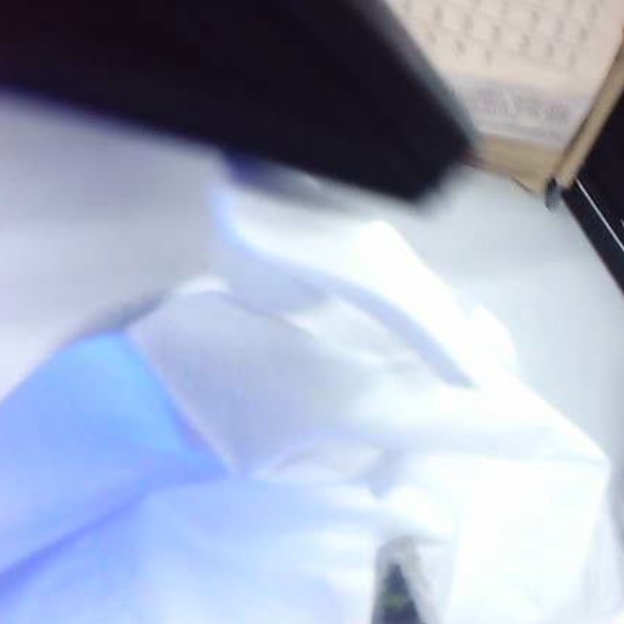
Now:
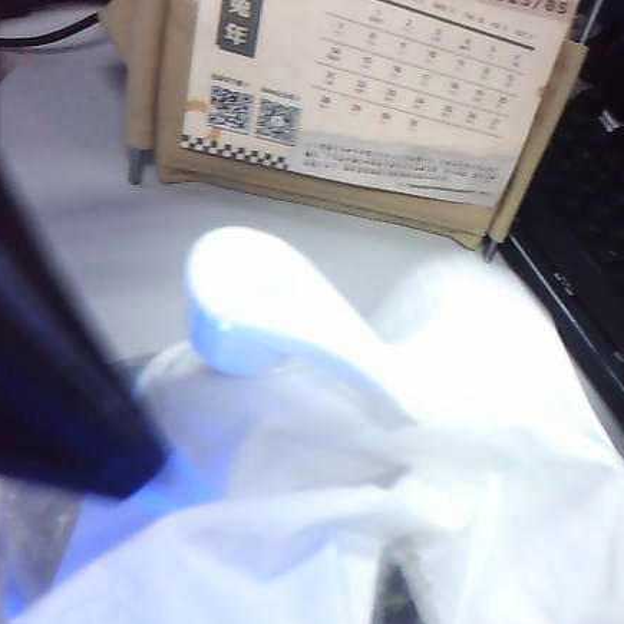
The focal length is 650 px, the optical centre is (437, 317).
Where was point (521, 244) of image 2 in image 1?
[588, 190]
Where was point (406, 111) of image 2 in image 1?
[482, 41]
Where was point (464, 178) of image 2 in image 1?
[535, 116]
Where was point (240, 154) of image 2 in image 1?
hidden
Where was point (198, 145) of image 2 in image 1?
hidden
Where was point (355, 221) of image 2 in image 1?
hidden
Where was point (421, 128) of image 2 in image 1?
[495, 60]
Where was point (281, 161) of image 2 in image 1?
hidden
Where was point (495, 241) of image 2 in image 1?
[560, 186]
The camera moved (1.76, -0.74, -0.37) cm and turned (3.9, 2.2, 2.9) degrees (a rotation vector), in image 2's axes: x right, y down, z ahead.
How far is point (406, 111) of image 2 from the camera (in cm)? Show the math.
Same point in image 1: (482, 41)
Lens distortion: small
With the camera's turn undone = (482, 41) rotated by (-3.9, -2.2, -2.9) degrees = (444, 91)
Parallax in x = 444 − 406 = 38 px
Pixels from centre = 444 − 437 = 7 px
Depth = (focal length × move right − pixels from centre × move ahead) / parallax = (650 × 1.76 − 7 × (-0.37)) / 38 = (1144 − (-2.59)) / 38 = 1146.59 / 38 = 30.2 cm
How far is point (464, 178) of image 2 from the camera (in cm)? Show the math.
Same point in image 1: (535, 116)
Lens distortion: small
With the camera's turn undone = (535, 116) rotated by (-3.9, -2.2, -2.9) degrees = (499, 160)
Parallax in x = 499 − 464 = 35 px
Pixels from centre = 499 − 437 = 62 px
Depth = (focal length × move right − pixels from centre × move ahead) / parallax = (650 × 1.76 − 62 × (-0.37)) / 35 = (1144 − (-22.94)) / 35 = 1166.94 / 35 = 33.3 cm
